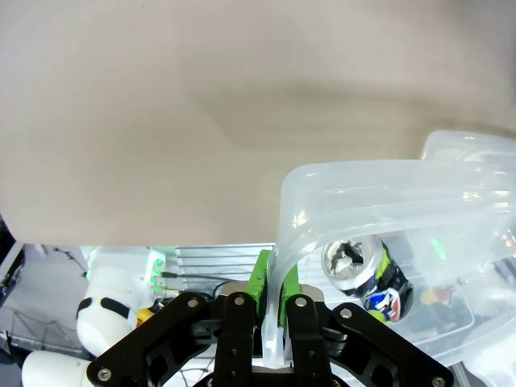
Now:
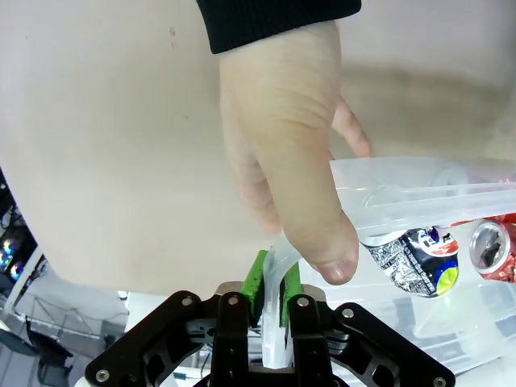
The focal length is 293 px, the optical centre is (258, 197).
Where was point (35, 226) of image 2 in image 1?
out of view
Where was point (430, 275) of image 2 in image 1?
moved
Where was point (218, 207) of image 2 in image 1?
[171, 107]
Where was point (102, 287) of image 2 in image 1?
[56, 242]
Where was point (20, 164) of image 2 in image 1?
out of view
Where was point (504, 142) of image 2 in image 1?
[468, 35]
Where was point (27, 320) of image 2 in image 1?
[7, 336]
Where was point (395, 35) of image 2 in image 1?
out of view
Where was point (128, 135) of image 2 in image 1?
[84, 34]
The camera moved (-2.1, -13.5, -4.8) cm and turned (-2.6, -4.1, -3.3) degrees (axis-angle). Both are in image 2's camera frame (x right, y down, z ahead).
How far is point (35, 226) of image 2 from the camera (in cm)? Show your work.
In image 1: out of view, so can't triangulate
Depth by eye ≈ 39.9 cm
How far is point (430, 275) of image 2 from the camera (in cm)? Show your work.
In image 1: it moved, so can't triangulate
Depth by eye ≈ 21.1 cm
